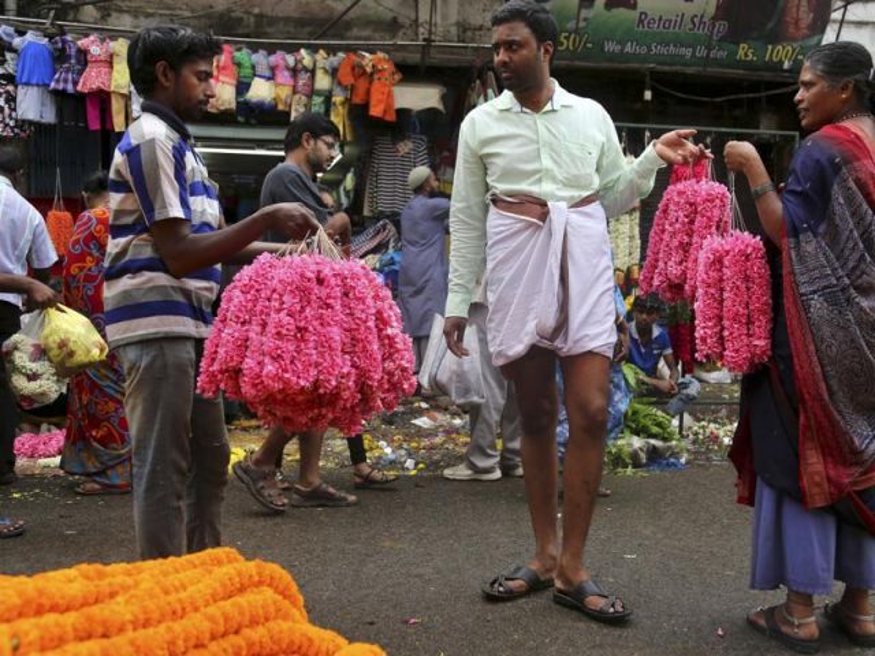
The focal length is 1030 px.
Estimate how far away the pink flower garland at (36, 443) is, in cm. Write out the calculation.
Endpoints: (14, 446), (64, 441)
Real span ~ 37.1 cm
Span in pixels = sqrt((64 - 14)**2 + (446 - 441)**2) = 50 px
Depth = focal length * real span / span in pixels = 1030 * 37.1 / 50 = 764.3 cm
